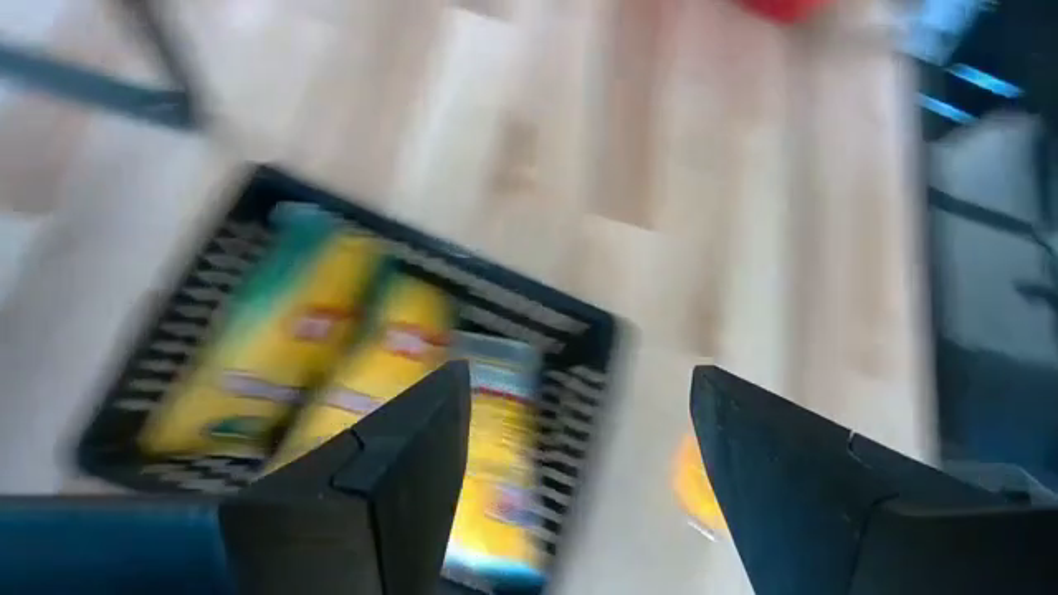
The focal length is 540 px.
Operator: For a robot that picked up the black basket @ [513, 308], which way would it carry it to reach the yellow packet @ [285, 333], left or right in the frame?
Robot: left
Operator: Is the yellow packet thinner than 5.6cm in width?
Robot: Yes
